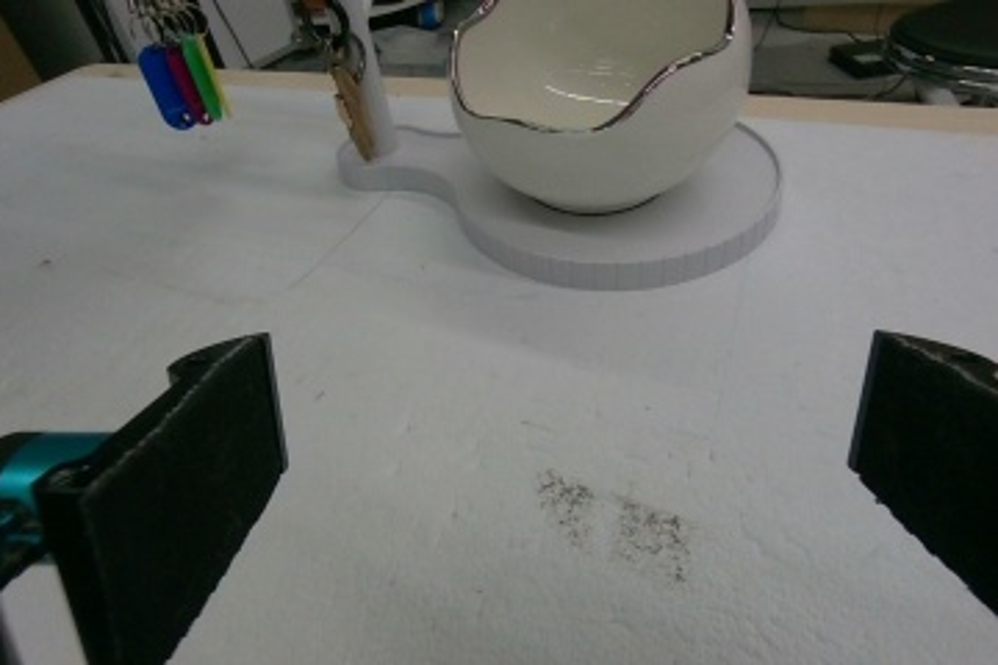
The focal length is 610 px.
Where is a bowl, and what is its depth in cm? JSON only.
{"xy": [597, 84], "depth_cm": 31.7}
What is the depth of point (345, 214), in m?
0.343
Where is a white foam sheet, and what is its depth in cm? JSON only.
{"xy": [569, 494], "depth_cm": 19.7}
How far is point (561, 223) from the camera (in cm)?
28.8
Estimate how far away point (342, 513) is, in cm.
20.2
